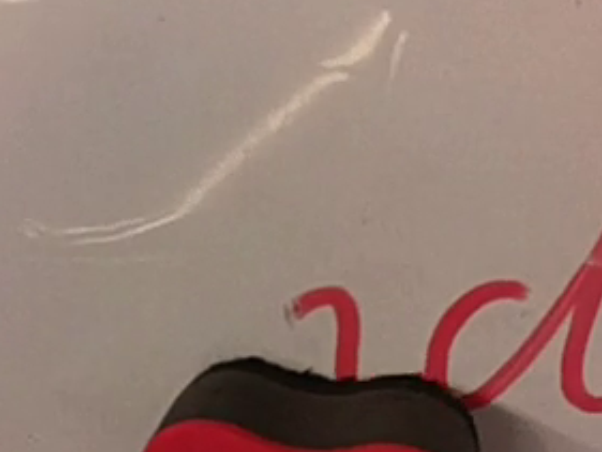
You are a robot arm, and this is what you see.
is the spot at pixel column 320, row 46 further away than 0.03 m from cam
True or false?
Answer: True.
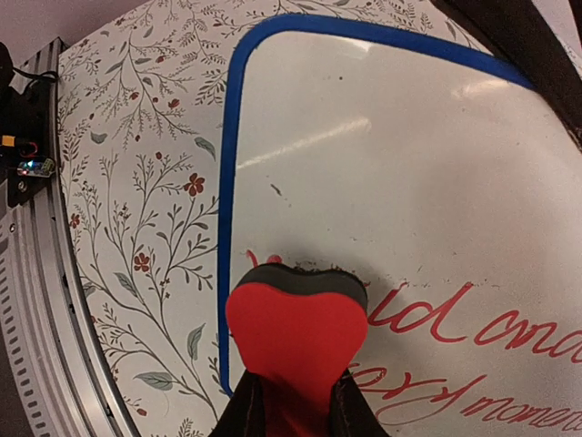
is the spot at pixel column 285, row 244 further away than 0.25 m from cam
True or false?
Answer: False.
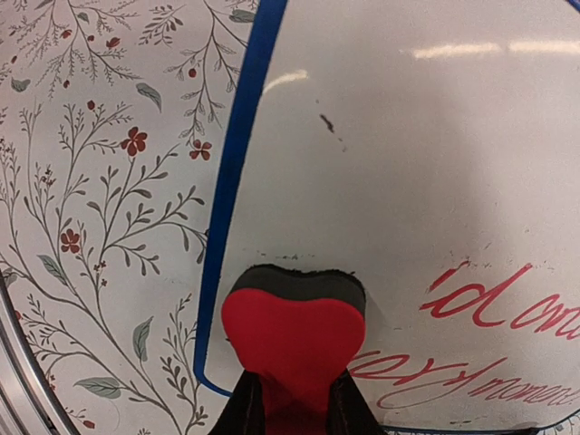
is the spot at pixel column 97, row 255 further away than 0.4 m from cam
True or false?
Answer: False.
